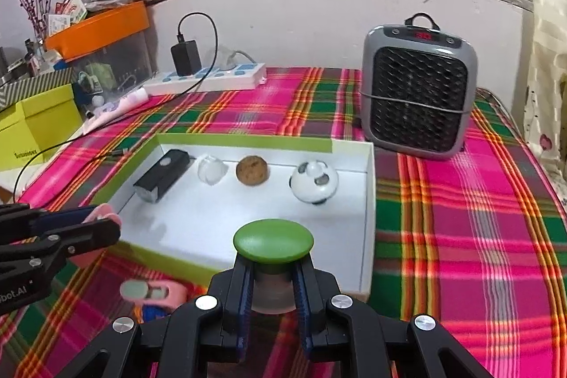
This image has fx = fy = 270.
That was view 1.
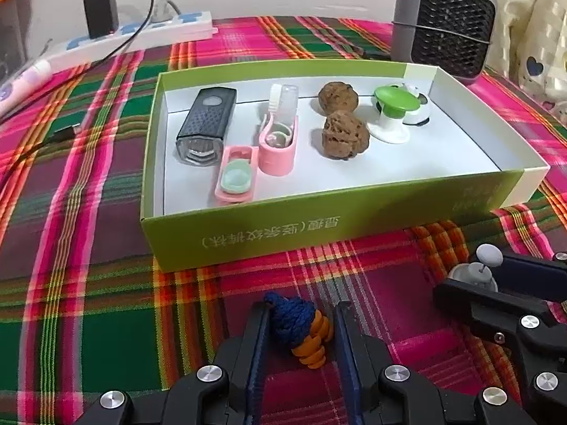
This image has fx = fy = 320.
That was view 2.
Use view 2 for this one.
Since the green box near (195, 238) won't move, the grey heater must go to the left in the image to meet it.
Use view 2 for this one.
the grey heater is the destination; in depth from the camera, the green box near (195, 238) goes farther
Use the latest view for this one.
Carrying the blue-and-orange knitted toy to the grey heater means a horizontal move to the right in the frame.
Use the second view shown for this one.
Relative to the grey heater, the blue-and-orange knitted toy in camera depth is closer.
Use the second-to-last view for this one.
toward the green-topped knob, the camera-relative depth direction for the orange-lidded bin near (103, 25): closer
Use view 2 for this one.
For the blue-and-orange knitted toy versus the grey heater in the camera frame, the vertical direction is down.
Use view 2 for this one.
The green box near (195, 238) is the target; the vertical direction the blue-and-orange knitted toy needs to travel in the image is up.
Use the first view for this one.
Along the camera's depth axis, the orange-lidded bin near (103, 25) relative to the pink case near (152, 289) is farther.
